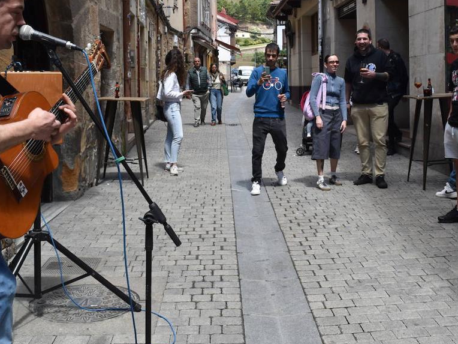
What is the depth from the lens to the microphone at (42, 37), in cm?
236.7
